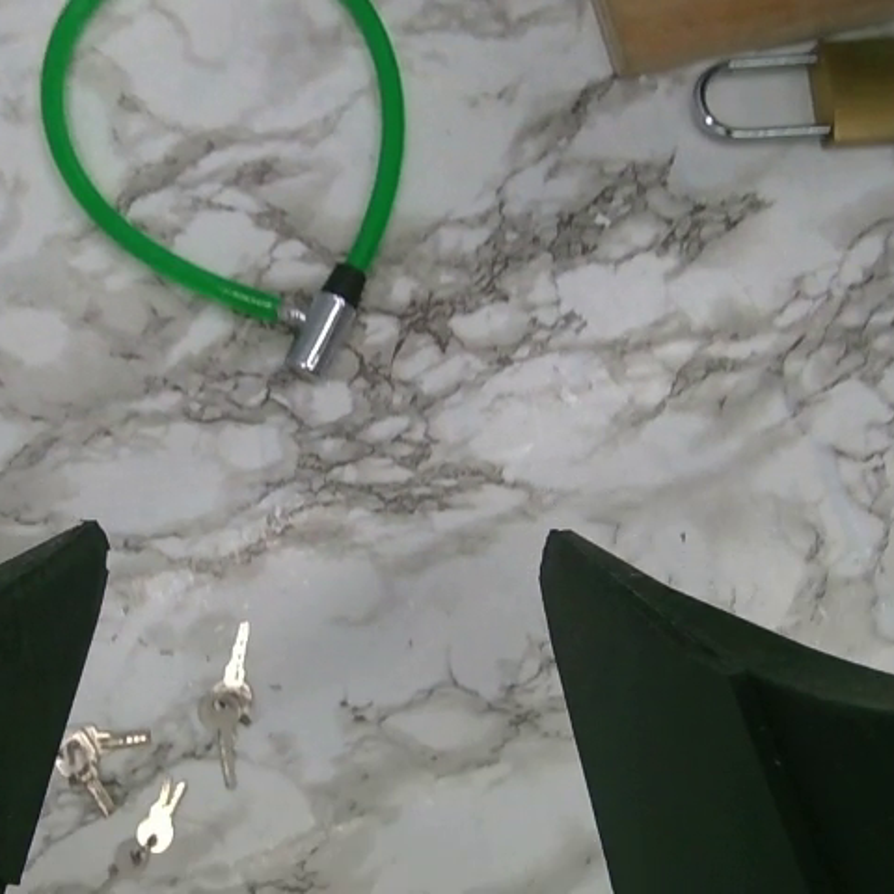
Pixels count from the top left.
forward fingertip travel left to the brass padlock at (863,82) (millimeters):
310
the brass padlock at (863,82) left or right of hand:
right
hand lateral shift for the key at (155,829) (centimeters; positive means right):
-8.5
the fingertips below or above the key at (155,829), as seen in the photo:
above
